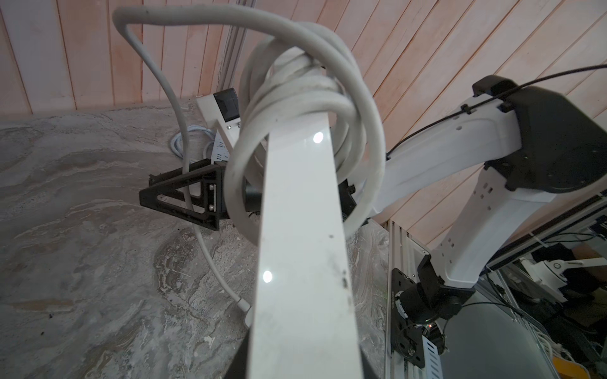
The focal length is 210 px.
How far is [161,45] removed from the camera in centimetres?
49.3

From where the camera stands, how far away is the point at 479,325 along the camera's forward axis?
565 millimetres

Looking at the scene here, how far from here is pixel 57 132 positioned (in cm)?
35.0

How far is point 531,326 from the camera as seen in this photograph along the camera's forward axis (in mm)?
705

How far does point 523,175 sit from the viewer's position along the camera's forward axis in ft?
0.780

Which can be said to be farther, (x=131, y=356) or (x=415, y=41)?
(x=415, y=41)

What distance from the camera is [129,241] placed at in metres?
0.296

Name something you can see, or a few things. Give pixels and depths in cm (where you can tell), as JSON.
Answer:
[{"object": "cord", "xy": [296, 98]}, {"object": "strip", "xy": [302, 230], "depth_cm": 6.0}]

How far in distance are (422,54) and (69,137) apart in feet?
2.485

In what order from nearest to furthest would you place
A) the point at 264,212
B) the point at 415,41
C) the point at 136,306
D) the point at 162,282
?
the point at 264,212 → the point at 136,306 → the point at 162,282 → the point at 415,41

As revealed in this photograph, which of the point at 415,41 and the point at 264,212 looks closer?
the point at 264,212

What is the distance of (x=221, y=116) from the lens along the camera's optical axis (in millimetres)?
225

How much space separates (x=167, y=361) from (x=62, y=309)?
0.121 m

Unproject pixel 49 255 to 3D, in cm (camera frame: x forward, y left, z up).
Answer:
(24.6, 28.9, -6.7)

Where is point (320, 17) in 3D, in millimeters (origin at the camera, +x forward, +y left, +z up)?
(575, -61, 446)

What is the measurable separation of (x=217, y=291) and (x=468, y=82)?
0.699 metres

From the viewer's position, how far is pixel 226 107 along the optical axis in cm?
22.6
